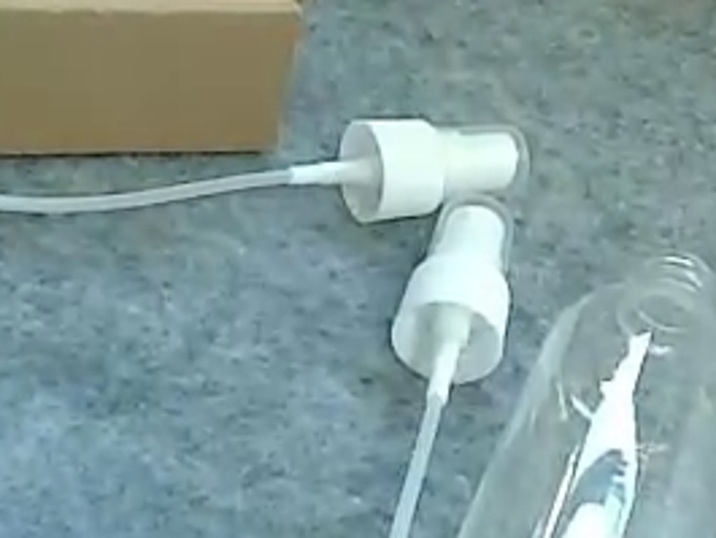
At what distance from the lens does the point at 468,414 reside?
250 millimetres

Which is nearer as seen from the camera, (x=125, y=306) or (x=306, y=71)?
(x=125, y=306)

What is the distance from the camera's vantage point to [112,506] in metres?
0.219

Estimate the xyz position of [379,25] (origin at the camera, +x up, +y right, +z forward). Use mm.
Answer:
(67, 6, 340)

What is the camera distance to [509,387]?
25.8cm

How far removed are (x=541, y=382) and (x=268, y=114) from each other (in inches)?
3.43

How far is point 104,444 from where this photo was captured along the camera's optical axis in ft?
0.749

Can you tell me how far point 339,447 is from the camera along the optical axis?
23.8 cm

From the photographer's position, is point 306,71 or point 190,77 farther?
point 306,71

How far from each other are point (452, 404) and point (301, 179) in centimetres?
6.4

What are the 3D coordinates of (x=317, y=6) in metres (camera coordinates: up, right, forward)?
(0.072, -0.011, 0.341)

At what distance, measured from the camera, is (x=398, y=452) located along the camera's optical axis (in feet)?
0.787

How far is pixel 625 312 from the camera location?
0.279 m

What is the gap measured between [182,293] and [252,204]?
0.109 ft

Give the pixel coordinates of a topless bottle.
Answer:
[598, 485]

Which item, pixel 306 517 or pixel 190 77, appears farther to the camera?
pixel 190 77

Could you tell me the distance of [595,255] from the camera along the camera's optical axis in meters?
0.292

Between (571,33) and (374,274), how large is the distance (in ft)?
0.404
